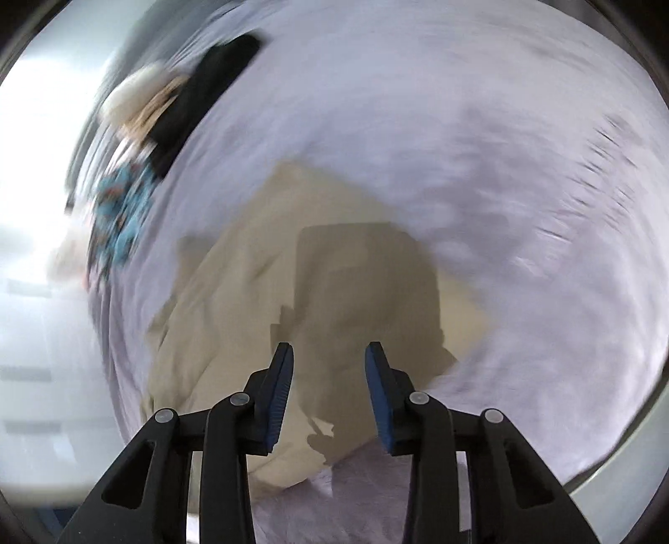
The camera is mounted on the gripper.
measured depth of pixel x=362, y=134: 0.24 m
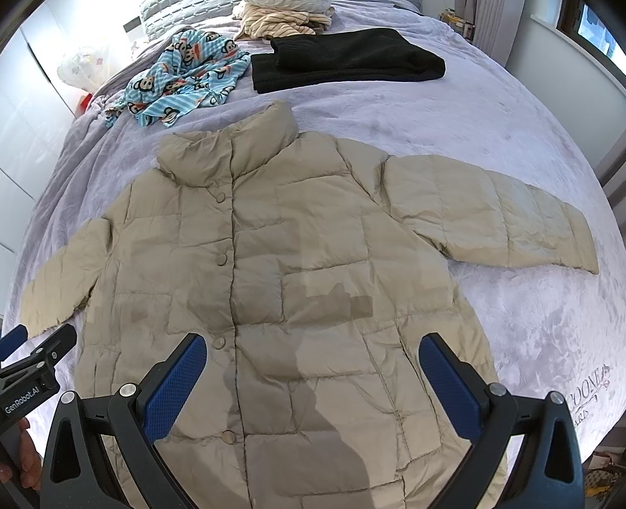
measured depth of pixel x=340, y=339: 0.24 m
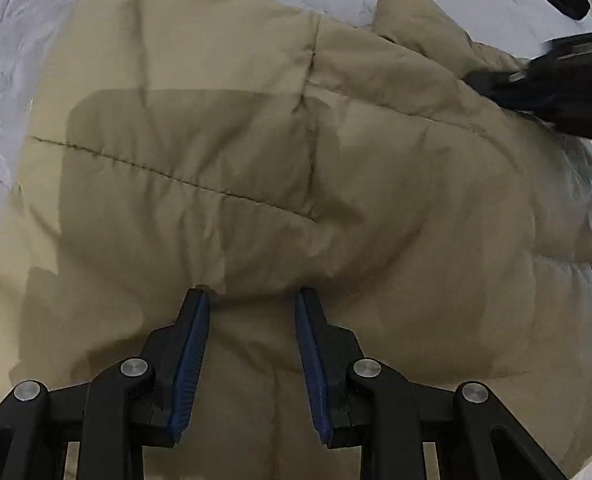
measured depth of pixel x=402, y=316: 0.14 m
